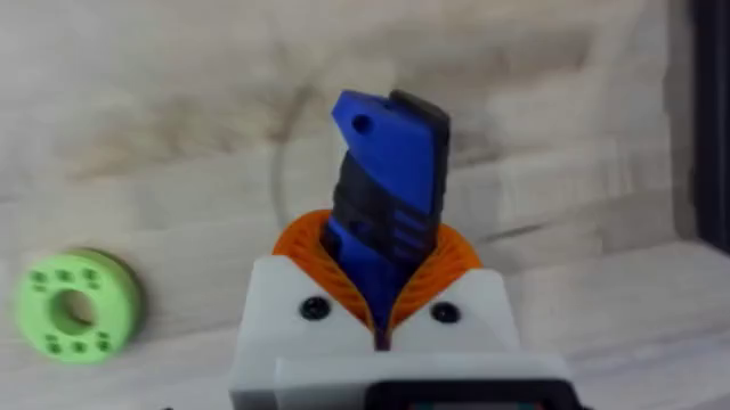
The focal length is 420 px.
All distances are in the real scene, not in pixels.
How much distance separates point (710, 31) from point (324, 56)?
268mm

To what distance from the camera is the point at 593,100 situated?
1.041ft

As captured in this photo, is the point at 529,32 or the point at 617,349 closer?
the point at 529,32

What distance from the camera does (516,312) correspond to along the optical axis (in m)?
0.35

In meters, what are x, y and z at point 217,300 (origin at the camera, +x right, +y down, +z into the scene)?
(-0.124, 0.083, 0.339)

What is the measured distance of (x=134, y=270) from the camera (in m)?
0.33

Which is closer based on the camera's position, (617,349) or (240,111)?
(240,111)

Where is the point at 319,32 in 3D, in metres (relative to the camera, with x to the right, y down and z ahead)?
(-0.036, -0.121, 0.303)

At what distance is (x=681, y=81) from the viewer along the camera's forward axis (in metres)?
0.32

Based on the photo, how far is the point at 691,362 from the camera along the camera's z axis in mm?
356

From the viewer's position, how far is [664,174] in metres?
0.33

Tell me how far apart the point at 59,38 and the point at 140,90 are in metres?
0.07

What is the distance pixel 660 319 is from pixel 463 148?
0.22 metres

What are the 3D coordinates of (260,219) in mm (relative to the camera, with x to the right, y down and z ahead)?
(-86, 16, 329)

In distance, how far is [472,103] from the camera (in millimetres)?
316

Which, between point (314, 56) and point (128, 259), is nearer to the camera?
point (314, 56)

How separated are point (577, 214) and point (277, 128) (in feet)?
0.81

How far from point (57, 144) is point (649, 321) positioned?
0.49 metres

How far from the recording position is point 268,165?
32.1 cm

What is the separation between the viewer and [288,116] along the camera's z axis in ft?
1.03

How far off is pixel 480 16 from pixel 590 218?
0.18m
